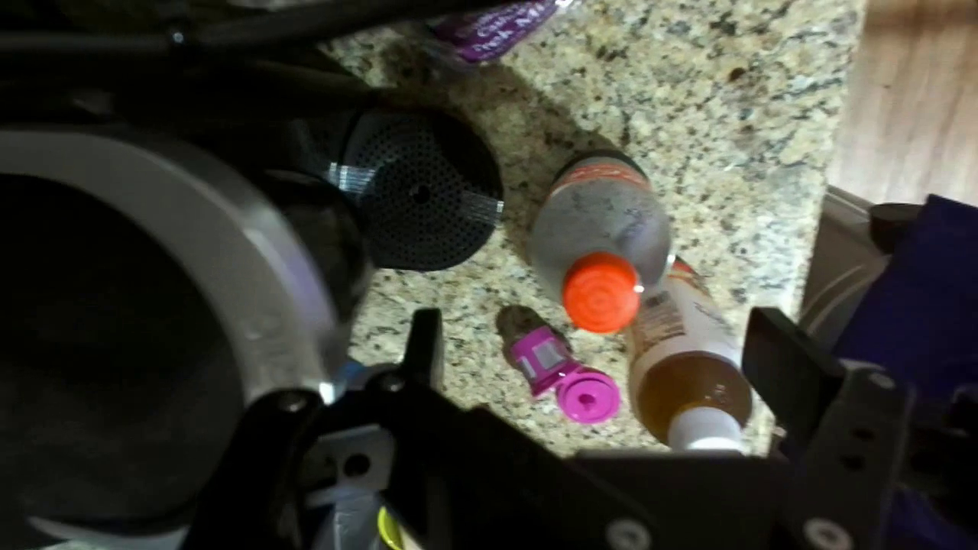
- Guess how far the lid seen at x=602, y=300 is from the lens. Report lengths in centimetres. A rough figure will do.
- 22 centimetres
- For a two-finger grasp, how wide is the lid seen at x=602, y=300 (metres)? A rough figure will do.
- 0.03 metres
